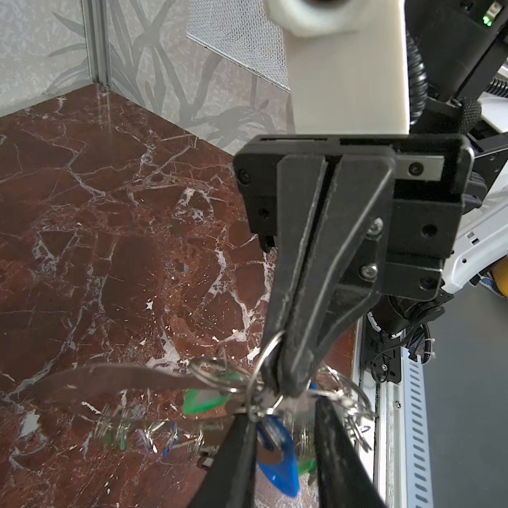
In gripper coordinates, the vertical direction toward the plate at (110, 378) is down.
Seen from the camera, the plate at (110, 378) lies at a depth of 12.7 in.
